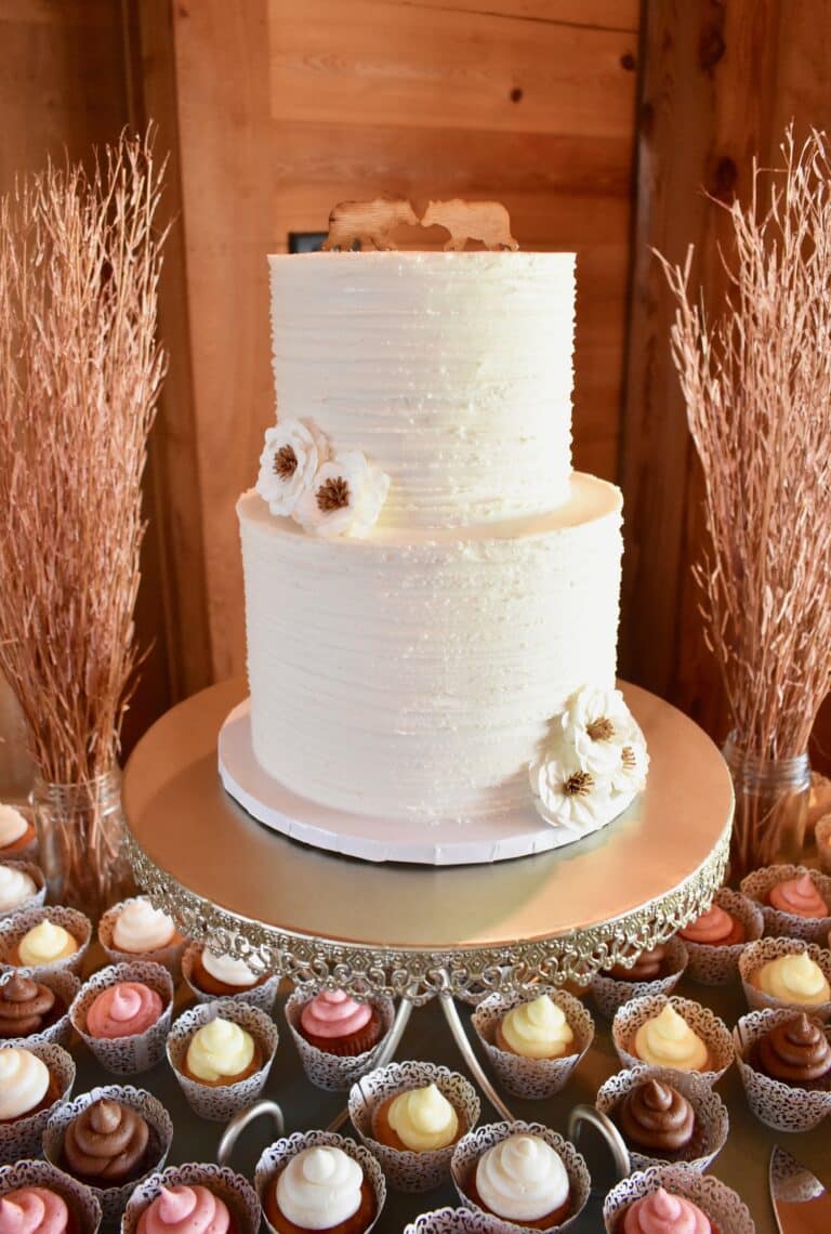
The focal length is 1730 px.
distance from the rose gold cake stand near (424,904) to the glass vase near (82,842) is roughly 17 inches
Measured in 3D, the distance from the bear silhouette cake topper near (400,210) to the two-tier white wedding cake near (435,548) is 8 inches.
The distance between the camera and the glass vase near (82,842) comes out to 49 inches.
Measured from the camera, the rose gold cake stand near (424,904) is 35 inches away.
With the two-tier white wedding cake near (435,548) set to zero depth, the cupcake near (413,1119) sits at 6 inches.
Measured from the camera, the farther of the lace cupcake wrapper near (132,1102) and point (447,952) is the lace cupcake wrapper near (132,1102).
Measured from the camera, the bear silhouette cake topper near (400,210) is 37 inches away.
